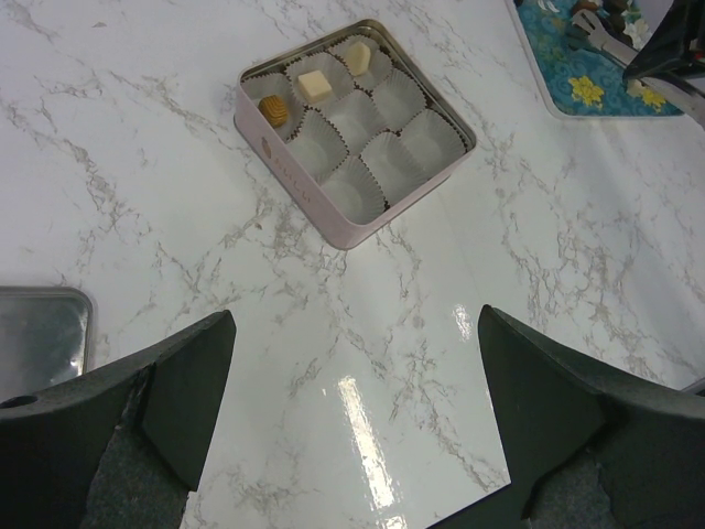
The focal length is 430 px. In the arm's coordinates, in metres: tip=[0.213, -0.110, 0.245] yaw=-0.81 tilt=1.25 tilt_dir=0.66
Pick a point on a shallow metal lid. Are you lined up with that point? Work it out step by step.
Shallow metal lid: pixel (39, 331)
Where the gripper would land if lowered straight down: (275, 381)
Gap right in the image ≈ -0.178 m
Gap up in the image ≈ 0.031 m
Image right, in the arm's axes = (cos(yaw), sin(yaw)) = (cos(-0.81), sin(-0.81)) = (0.689, -0.724)
Image up, in the arm's axes = (-sin(yaw), cos(yaw)) = (0.724, 0.689)
Move = gap right × image right + gap up × image up = -0.178 × (0.689, -0.724) + 0.031 × (0.724, 0.689) = (-0.100, 0.150) m
Goal = tip + move = (0.213, -0.110) + (-0.100, 0.150) = (0.113, 0.040) m
Distance to move = √((-0.100)² + 0.150²) = 0.180 m
Lined up (within 0.02 m)? 0.180 ≥ 0.02, so no
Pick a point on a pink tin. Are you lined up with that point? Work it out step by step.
Pink tin: pixel (297, 182)
Where the gripper would land if lowered straight down: (275, 381)
Gap right in the image ≈ 0.005 m
Gap up in the image ≈ 0.172 m
Image right, in the arm's axes = (cos(yaw), sin(yaw)) = (cos(-0.81), sin(-0.81)) = (0.689, -0.724)
Image up, in the arm's axes = (-sin(yaw), cos(yaw)) = (0.724, 0.689)
Move = gap right × image right + gap up × image up = 0.005 × (0.689, -0.724) + 0.172 × (0.724, 0.689) = (0.128, 0.115) m
Goal = tip + move = (0.213, -0.110) + (0.128, 0.115) = (0.341, 0.005) m
Distance to move = √(0.128² + 0.115²) = 0.172 m
Lined up (within 0.02 m)? 0.172 ≥ 0.02, so no
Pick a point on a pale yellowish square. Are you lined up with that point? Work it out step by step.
Pale yellowish square: pixel (358, 55)
Where the gripper would land if lowered straight down: (275, 381)
Gap right in the image ≈ 0.062 m
Gap up in the image ≈ 0.335 m
Image right, in the arm's axes = (cos(yaw), sin(yaw)) = (cos(-0.81), sin(-0.81)) = (0.689, -0.724)
Image up, in the arm's axes = (-sin(yaw), cos(yaw)) = (0.724, 0.689)
Move = gap right × image right + gap up × image up = 0.062 × (0.689, -0.724) + 0.335 × (0.724, 0.689) = (0.285, 0.186) m
Goal = tip + move = (0.213, -0.110) + (0.285, 0.186) = (0.498, 0.076) m
Distance to move = √(0.285² + 0.186²) = 0.340 m
Lined up (within 0.02 m)? 0.340 ≥ 0.02, so no
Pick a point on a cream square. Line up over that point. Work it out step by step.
Cream square: pixel (315, 85)
Where the gripper would land if lowered straight down: (275, 381)
Gap right in the image ≈ 0.018 m
Gap up in the image ≈ 0.290 m
Image right, in the arm's axes = (cos(yaw), sin(yaw)) = (cos(-0.81), sin(-0.81)) = (0.689, -0.724)
Image up, in the arm's axes = (-sin(yaw), cos(yaw)) = (0.724, 0.689)
Move = gap right × image right + gap up × image up = 0.018 × (0.689, -0.724) + 0.290 × (0.724, 0.689) = (0.222, 0.187) m
Goal = tip + move = (0.213, -0.110) + (0.222, 0.187) = (0.435, 0.077) m
Distance to move = √(0.222² + 0.187²) = 0.290 m
Already lined up (within 0.02 m)? 0.290 ≥ 0.02, so no
